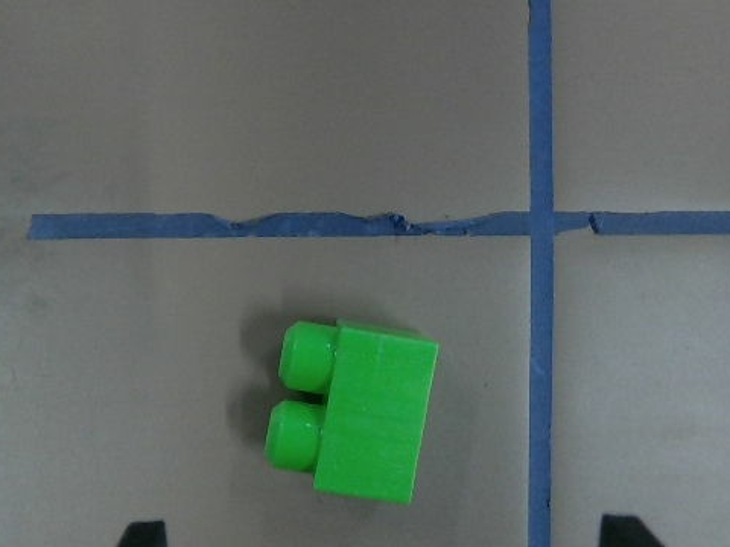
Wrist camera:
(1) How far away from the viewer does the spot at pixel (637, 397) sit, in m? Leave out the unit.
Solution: 0.311
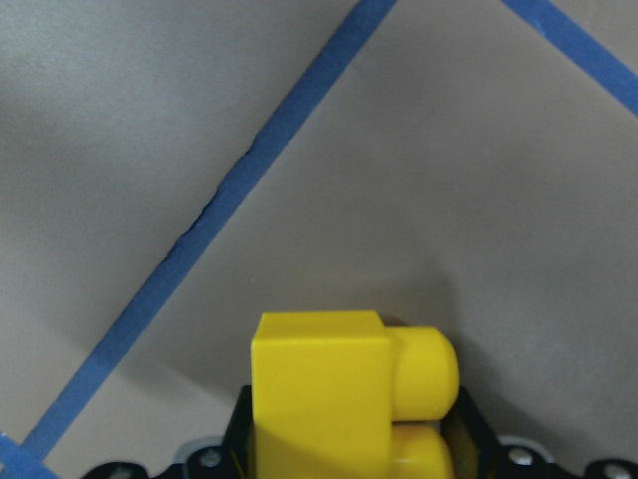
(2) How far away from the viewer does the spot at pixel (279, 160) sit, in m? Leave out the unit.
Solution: 0.159
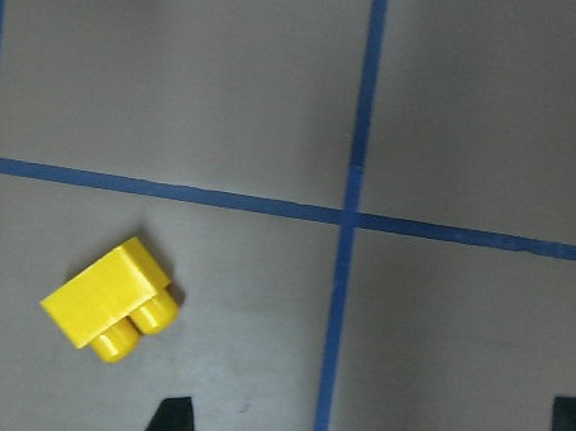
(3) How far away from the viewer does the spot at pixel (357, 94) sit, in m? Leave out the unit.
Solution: 0.376
